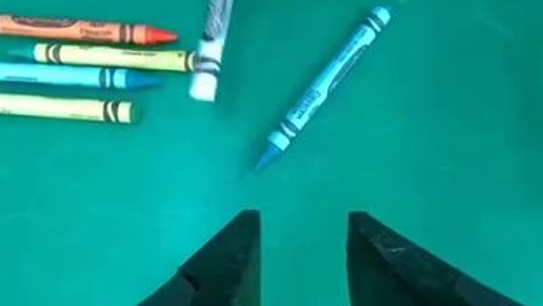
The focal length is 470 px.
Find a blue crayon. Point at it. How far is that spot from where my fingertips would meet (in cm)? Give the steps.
Where the fingertips would meet: at (315, 239), depth ≈ 10.9 cm
Blue crayon: at (330, 79), depth ≈ 19.9 cm
Ahead = object depth - fingertip depth = 19.9 - 10.9 = 9.0 cm
Right of the fingertips ≈ 1.5 cm
Down from the fingertips ≈ -5.2 cm
Distance = √(ahead² + right² + down²) = √(9.0² + 1.5² + (-5.2)²) = 10.5 cm
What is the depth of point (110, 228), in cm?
19.3
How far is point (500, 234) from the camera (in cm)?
19.3
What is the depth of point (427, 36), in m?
0.210
